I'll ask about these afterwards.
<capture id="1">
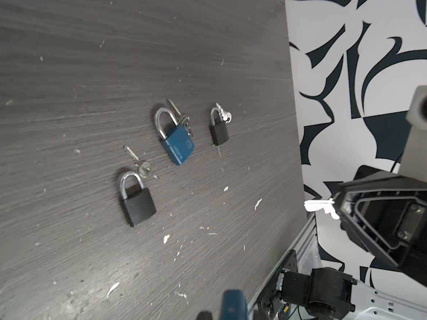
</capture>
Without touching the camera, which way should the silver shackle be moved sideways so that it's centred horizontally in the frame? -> right
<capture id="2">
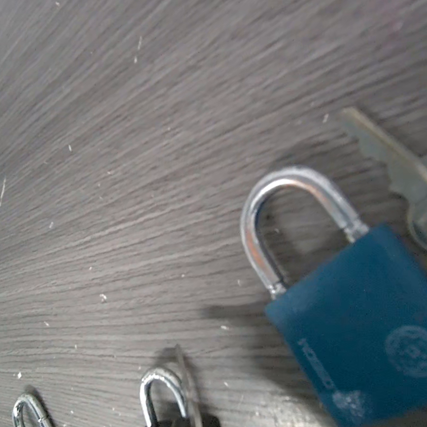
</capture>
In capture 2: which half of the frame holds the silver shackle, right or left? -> right
